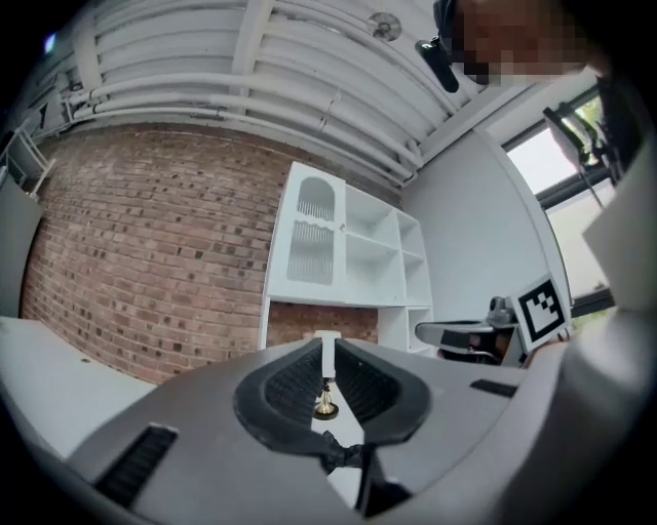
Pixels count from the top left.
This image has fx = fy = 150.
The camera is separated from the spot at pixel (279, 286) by 50.9 centimetres.
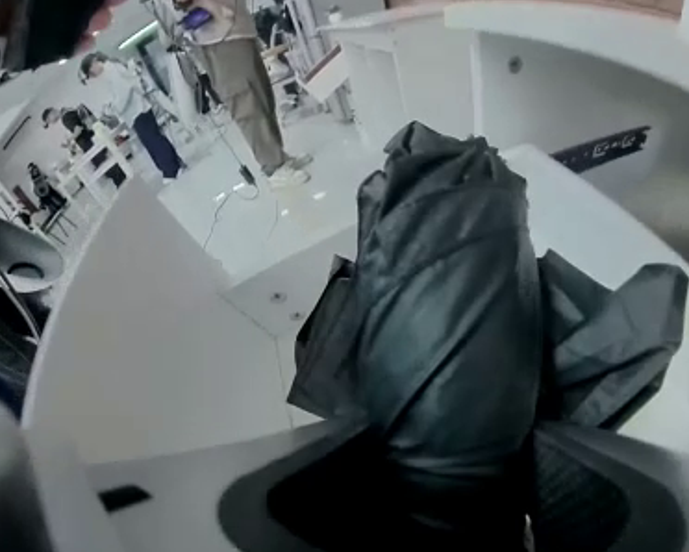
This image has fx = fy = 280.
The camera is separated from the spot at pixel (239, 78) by 132.7 centimetres.
